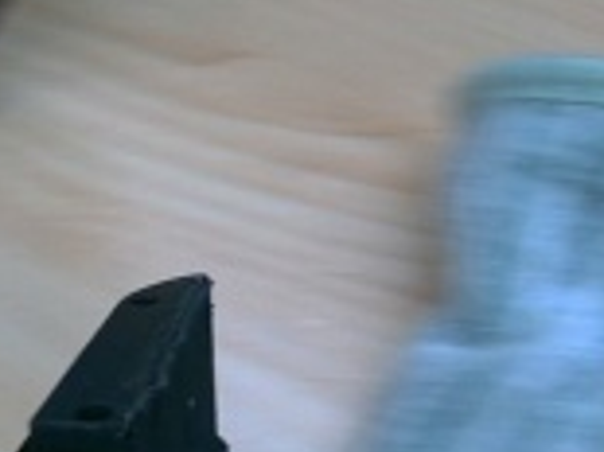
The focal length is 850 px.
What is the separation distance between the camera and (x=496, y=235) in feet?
0.63

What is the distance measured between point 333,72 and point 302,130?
0.03 m

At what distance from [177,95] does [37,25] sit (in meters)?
0.05

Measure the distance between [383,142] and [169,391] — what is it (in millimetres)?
145

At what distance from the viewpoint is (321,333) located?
17.6cm

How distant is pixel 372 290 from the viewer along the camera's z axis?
184 mm

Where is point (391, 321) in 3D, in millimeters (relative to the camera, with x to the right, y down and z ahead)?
(19, 20, 179)

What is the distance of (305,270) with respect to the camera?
18.6 centimetres

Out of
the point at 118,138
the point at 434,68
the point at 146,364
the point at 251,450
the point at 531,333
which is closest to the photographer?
the point at 146,364

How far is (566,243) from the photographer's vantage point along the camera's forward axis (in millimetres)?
192

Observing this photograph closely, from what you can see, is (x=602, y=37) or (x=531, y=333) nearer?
(x=531, y=333)

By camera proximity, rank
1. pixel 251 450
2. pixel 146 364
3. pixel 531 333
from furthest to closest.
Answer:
pixel 531 333
pixel 251 450
pixel 146 364

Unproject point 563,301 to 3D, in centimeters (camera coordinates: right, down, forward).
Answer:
(5.9, 1.7, 18.5)

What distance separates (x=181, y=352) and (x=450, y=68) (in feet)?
0.56

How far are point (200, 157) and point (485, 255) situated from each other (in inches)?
2.81

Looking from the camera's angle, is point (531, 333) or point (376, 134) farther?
point (376, 134)

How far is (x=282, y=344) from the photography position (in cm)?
17.3

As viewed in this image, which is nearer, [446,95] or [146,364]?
[146,364]

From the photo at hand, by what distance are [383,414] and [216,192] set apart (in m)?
0.07

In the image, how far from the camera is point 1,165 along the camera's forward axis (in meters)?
0.20

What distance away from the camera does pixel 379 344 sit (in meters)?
0.17

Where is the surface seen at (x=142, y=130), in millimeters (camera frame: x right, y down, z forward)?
(-38, -23, 212)

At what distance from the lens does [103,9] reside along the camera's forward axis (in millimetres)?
244
